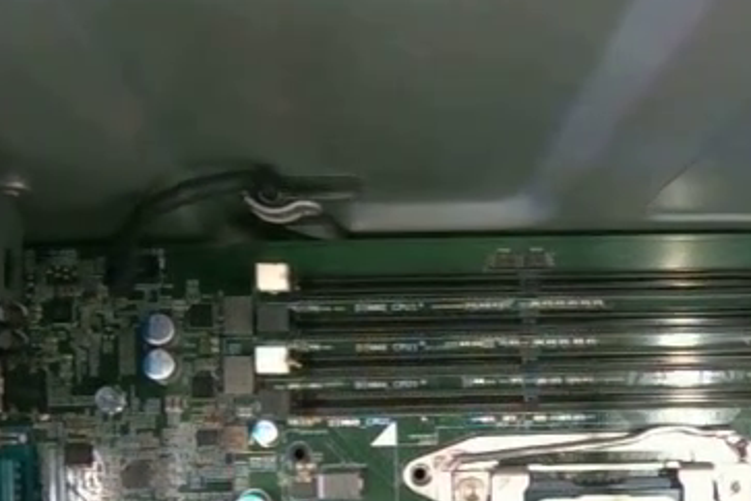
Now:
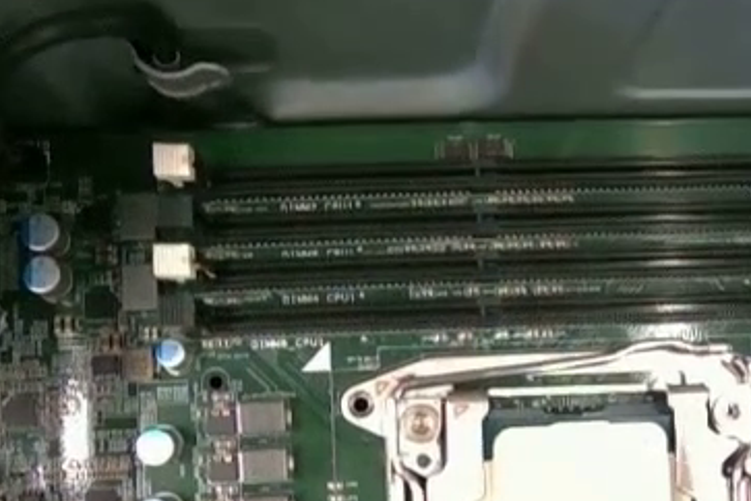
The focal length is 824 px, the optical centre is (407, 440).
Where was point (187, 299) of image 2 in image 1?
[281, 389]
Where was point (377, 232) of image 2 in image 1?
[437, 331]
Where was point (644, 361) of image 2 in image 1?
[660, 442]
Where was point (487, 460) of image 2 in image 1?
out of view
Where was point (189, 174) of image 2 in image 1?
[285, 287]
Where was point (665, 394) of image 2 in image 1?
[677, 470]
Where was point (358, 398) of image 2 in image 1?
[418, 469]
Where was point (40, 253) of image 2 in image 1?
[157, 346]
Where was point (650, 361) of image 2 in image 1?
[666, 442]
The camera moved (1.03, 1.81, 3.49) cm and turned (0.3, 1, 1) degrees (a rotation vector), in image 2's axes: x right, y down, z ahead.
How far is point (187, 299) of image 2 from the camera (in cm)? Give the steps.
Match in image 1: (281, 389)
Lens distortion: small
With the camera's turn undone = (281, 389) rotated by (-0.3, -1, -1) degrees = (265, 396)
Parallax in y = 396 - 299 = 97 px
Pixels from centre = 396 - 440 = -44 px
Depth = (focal length × move down - pixels from centre × move ahead) / parallax = (824 × 1.81 - (-44) × 3.49) / 97 = (1491.44 - (-153.56)) / 97 = 1645 / 97 = 17.0 cm
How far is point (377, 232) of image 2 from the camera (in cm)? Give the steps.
Match in image 1: (437, 331)
Lens distortion: small
With the camera's turn undone = (437, 331) rotated by (-0.3, -1, -1) degrees = (421, 335)
Parallax in y = 335 - 232 = 103 px
Pixels from centre = 335 - 440 = -105 px
Depth = (focal length × move down - pixels from centre × move ahead) / parallax = (824 × 1.81 - (-105) × 3.49) / 103 = (1491.44 - (-366.45)) / 103 = 1857.89 / 103 = 18.0 cm
